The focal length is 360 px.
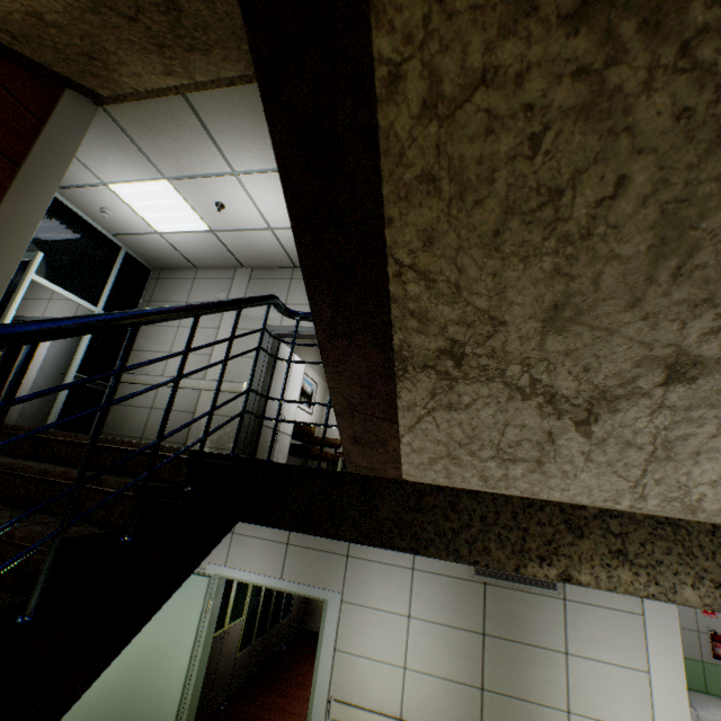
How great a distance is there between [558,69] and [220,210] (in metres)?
5.14

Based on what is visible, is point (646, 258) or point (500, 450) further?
point (500, 450)

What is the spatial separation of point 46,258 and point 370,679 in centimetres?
688

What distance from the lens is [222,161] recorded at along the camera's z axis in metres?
4.25

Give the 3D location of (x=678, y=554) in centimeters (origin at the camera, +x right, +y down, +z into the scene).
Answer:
(121, 74, 137)

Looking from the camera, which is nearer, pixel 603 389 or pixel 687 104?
pixel 687 104

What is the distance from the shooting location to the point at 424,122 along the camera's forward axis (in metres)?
0.68

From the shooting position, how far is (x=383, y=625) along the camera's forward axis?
13.6 feet

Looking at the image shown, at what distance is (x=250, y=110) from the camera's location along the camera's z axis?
11.8ft

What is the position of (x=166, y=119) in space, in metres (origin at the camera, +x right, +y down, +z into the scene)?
(-2.06, -2.55, 3.83)

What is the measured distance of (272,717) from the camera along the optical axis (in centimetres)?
540

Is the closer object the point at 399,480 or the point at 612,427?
the point at 612,427

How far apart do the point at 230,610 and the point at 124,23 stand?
682 centimetres

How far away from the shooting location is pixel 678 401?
94cm

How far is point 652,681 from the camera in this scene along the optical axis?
11.5ft

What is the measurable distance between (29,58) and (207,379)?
3.99 metres

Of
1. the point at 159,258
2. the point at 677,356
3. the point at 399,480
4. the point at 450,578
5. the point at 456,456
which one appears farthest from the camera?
the point at 159,258

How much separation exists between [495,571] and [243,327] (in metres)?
4.97

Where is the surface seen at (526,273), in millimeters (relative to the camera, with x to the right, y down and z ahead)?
(377, -198, 819)

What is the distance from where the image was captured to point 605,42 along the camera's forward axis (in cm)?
56

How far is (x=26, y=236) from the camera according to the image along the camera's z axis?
316 cm

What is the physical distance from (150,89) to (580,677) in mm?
7176

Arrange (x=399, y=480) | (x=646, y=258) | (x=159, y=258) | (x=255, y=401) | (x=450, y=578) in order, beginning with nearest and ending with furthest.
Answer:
(x=646, y=258)
(x=399, y=480)
(x=450, y=578)
(x=255, y=401)
(x=159, y=258)
